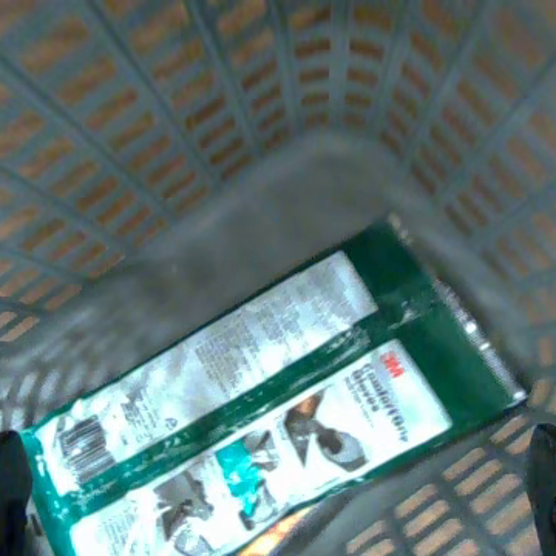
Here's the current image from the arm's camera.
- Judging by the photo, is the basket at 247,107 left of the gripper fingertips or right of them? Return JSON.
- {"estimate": "left"}
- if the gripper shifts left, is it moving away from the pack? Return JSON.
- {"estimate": false}
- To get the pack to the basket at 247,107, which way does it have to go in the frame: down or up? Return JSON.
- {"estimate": "up"}
